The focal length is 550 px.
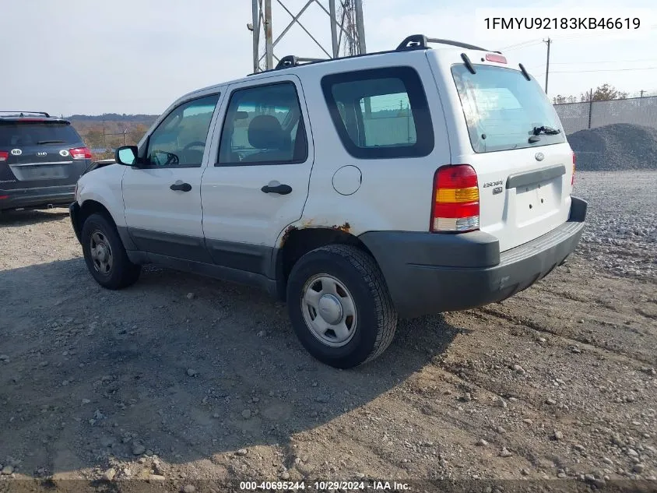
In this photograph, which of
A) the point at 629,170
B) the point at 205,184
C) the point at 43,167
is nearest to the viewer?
the point at 205,184

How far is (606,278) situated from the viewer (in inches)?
204

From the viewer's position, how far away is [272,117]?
3992 mm

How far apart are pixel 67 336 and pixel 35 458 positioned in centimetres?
172

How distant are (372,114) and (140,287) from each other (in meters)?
3.39

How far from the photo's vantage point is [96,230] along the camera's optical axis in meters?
5.63

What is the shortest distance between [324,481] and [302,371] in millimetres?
1155

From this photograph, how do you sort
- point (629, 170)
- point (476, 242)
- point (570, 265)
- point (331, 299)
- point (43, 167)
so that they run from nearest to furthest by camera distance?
point (476, 242)
point (331, 299)
point (570, 265)
point (43, 167)
point (629, 170)

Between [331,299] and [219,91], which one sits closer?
[331,299]

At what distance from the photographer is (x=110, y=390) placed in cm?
358

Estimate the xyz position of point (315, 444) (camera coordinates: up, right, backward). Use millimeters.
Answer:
(-1068, -69, -2945)

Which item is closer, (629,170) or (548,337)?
(548,337)

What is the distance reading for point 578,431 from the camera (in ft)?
9.43

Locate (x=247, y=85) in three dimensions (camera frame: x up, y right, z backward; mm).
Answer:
(1236, -624, -4184)

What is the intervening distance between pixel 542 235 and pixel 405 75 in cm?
147

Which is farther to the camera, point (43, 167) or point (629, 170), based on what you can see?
point (629, 170)

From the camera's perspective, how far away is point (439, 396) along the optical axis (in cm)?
333

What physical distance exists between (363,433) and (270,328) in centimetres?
167

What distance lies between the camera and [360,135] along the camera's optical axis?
3.45m

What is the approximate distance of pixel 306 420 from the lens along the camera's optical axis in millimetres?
3174

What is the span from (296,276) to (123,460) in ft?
5.05

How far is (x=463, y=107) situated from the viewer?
317 centimetres

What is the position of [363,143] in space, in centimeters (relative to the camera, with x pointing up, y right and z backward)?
(64, 22, -342)
